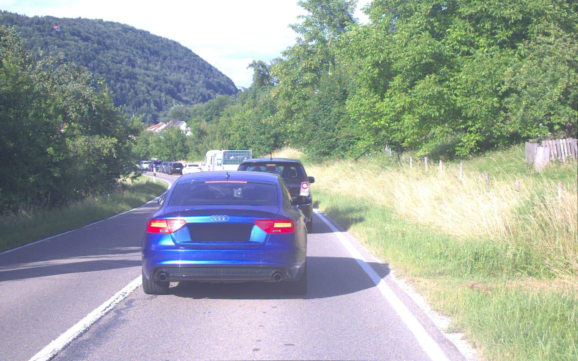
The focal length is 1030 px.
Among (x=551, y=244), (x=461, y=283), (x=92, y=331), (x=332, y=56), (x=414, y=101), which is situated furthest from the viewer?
(x=332, y=56)

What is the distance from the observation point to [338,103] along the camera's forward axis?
228ft

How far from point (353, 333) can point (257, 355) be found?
1376mm

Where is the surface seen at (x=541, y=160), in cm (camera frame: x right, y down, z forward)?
(860, -56, 3485)

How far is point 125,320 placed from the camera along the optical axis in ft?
32.1

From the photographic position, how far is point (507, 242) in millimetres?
15081

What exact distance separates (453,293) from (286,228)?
2224 millimetres

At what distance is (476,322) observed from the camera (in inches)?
378

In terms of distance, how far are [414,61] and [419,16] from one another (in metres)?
3.26

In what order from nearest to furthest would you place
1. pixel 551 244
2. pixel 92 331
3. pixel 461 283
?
pixel 92 331 → pixel 461 283 → pixel 551 244

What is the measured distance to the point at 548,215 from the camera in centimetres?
1526

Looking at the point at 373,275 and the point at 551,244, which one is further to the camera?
the point at 551,244

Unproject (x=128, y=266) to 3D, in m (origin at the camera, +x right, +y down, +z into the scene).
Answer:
(-2.29, 1.28, 14.82)

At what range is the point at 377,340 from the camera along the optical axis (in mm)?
8741

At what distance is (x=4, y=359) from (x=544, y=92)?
94.0 feet

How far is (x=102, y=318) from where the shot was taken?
9833 millimetres

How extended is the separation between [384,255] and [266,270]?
21.6 feet

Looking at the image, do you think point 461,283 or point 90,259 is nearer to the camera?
point 461,283

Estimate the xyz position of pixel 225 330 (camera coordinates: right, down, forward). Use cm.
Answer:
(-56, 137, 926)

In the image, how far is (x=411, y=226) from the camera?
69.5 feet

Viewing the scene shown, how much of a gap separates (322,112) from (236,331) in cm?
6155

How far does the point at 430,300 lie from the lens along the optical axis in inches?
454

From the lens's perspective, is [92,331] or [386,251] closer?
[92,331]
